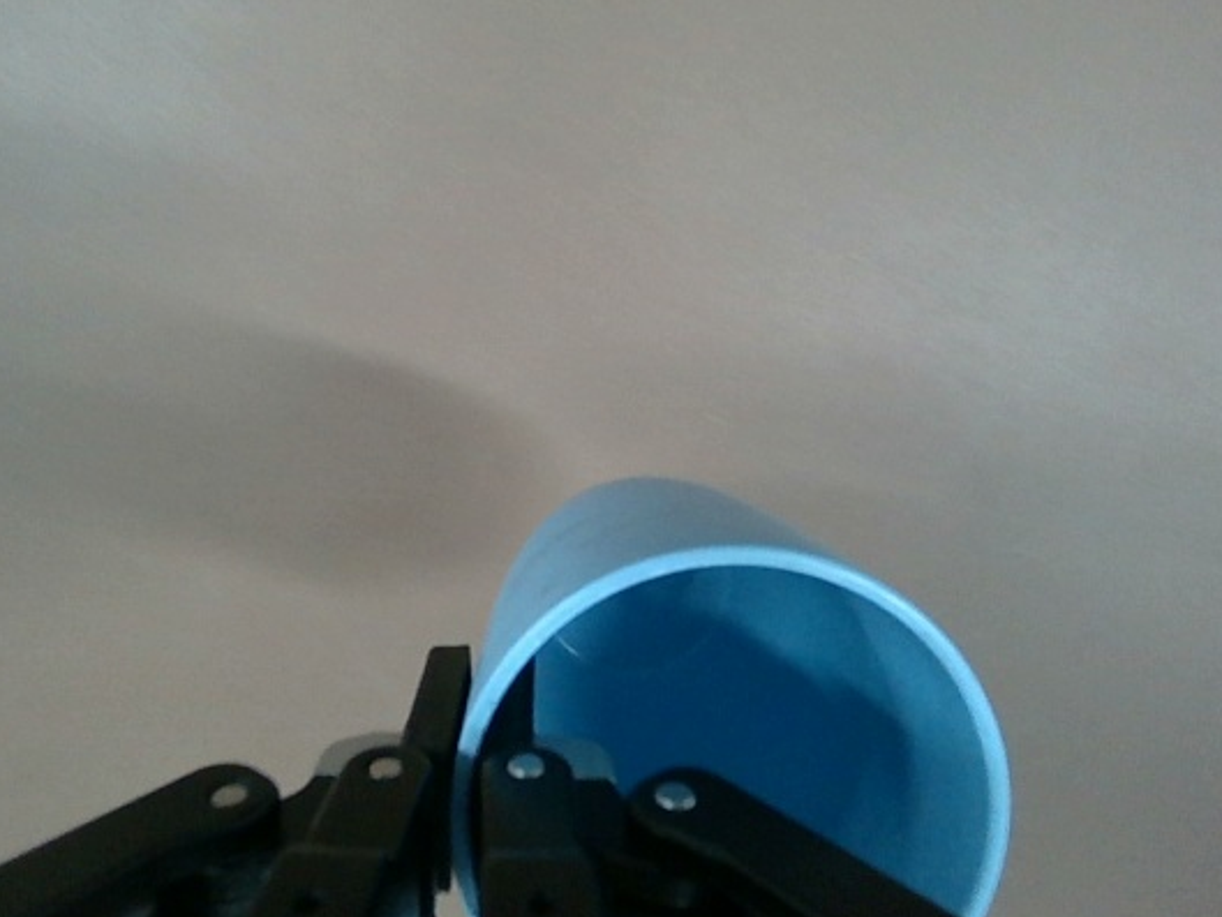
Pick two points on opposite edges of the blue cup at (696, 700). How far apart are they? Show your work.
True size ≈ 7.0 cm
Opposite edges: (470, 698), (988, 703)
Size in the image = √((988 − 470)² + (703 − 698)²) = 518 px
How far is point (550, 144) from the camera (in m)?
0.280
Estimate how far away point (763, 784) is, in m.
0.172
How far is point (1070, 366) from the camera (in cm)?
29.8
